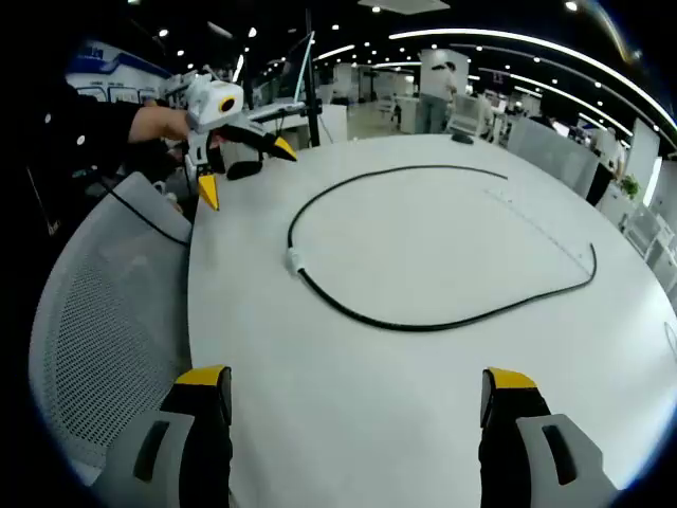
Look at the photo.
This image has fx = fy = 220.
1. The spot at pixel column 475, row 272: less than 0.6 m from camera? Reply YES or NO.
YES
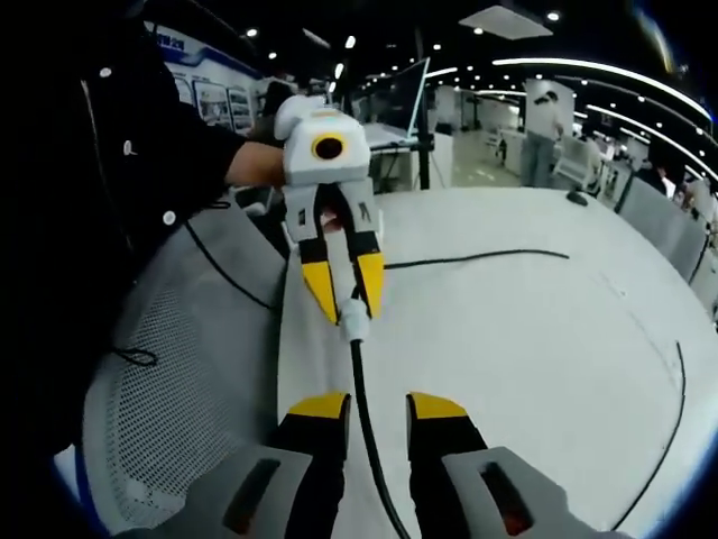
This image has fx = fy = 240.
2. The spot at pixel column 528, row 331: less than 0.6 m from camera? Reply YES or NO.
YES
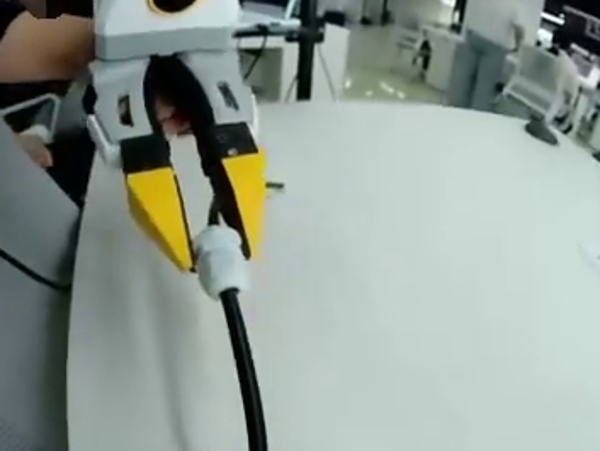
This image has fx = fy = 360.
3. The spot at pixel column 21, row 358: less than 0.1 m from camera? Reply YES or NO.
NO
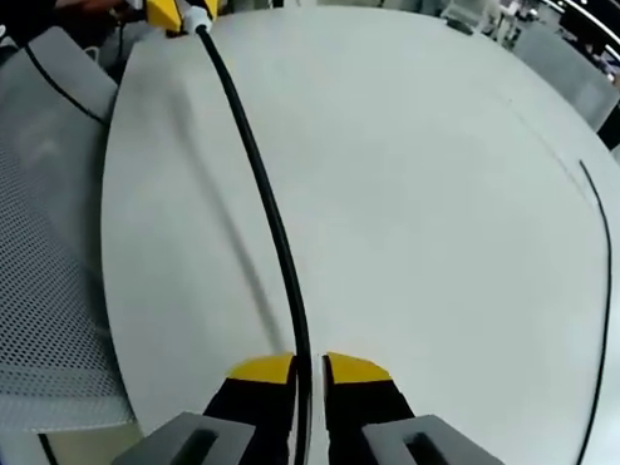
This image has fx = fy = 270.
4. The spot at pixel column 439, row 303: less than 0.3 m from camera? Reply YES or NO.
YES
